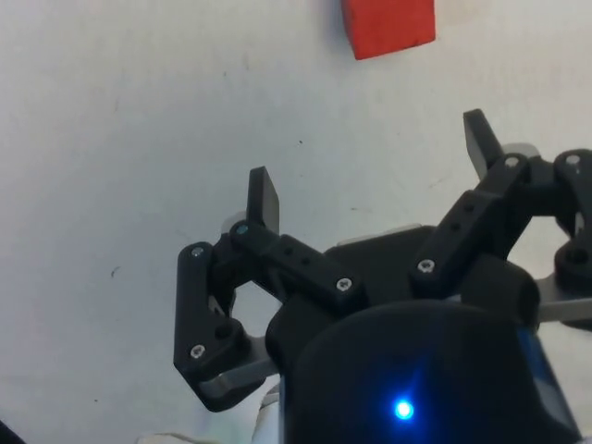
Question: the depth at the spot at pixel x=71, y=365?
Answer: roughly 60.1 centimetres

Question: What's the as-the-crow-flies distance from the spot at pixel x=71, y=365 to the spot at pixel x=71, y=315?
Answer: roughly 8.1 centimetres

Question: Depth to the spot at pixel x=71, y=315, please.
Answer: roughly 55.0 centimetres

